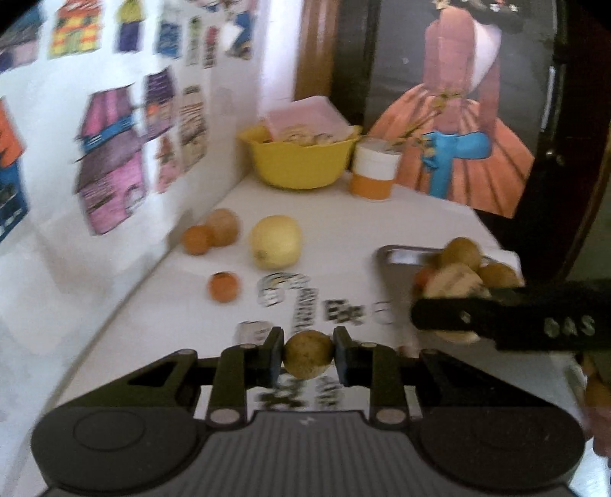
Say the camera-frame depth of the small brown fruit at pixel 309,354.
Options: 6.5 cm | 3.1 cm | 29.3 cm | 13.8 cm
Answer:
13.8 cm
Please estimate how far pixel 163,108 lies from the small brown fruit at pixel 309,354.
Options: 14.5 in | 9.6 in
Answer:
9.6 in
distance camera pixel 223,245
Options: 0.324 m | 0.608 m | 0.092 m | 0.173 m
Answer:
0.324 m
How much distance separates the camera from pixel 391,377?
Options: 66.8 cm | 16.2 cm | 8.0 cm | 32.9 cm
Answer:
8.0 cm
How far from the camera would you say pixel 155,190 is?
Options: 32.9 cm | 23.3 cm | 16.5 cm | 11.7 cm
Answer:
23.3 cm
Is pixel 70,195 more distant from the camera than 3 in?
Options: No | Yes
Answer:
Yes
